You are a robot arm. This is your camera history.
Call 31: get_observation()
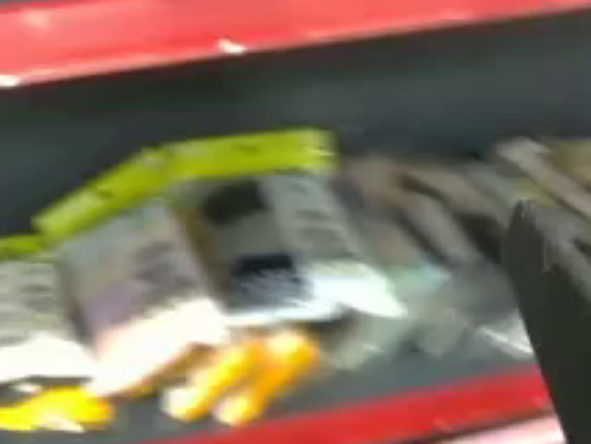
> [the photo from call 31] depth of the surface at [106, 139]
Measured from the camera, the surface at [106, 139] is 36.0 inches away.
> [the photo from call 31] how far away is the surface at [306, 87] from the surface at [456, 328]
The distance separating the surface at [456, 328] and the surface at [306, 87] is roughly 11.2 inches.
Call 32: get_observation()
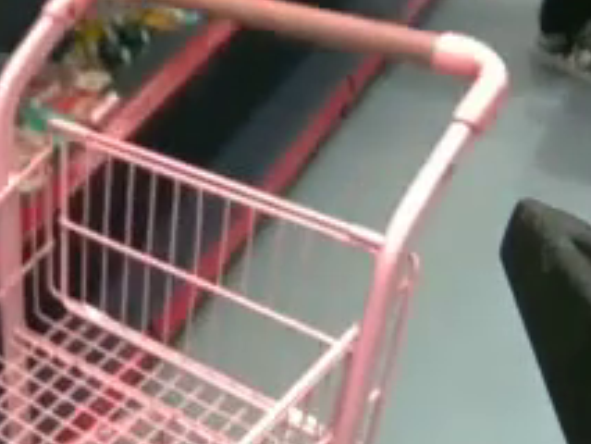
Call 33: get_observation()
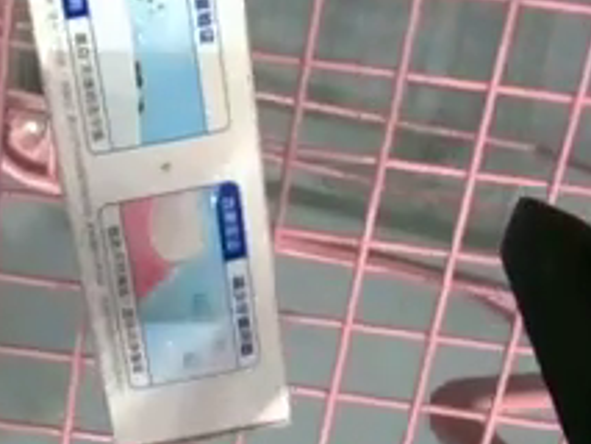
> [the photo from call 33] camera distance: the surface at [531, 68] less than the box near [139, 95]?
no
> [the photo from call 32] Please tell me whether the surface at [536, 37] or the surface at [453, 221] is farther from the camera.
Measured from the camera, the farther of the surface at [536, 37] and the surface at [453, 221] is the surface at [536, 37].
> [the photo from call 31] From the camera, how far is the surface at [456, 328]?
From where the picture was taken, the surface at [456, 328] is about 33.2 inches away.
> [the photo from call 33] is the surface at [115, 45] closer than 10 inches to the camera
yes
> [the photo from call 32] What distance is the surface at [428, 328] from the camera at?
Measured from the camera, the surface at [428, 328] is 65.7 inches away.
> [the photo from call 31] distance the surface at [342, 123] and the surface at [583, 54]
The surface at [342, 123] and the surface at [583, 54] are 10.3 inches apart.
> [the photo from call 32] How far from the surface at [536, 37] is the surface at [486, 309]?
The distance of the surface at [486, 309] from the surface at [536, 37] is about 35.4 inches.
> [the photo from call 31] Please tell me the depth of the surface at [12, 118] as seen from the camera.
The range from the camera to the surface at [12, 118] is 33.9 inches.
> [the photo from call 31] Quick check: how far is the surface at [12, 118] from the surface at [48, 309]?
Going straight from the surface at [12, 118] to the surface at [48, 309] covers 7.8 inches.
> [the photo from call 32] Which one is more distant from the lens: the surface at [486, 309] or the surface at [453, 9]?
Of the pair the surface at [486, 309] and the surface at [453, 9], the one farther out is the surface at [453, 9].
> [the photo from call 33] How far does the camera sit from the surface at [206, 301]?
In camera coordinates, the surface at [206, 301] has a depth of 7.7 inches.
